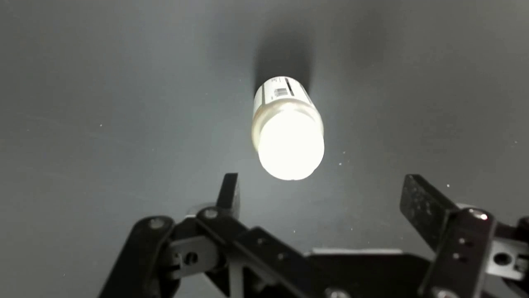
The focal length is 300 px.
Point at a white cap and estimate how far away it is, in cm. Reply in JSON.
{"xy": [291, 148], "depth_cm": 18.3}
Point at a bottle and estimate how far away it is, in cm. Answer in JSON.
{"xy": [287, 124], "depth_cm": 17.9}
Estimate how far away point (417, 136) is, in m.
0.299
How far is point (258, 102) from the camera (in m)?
0.237
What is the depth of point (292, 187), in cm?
32.1
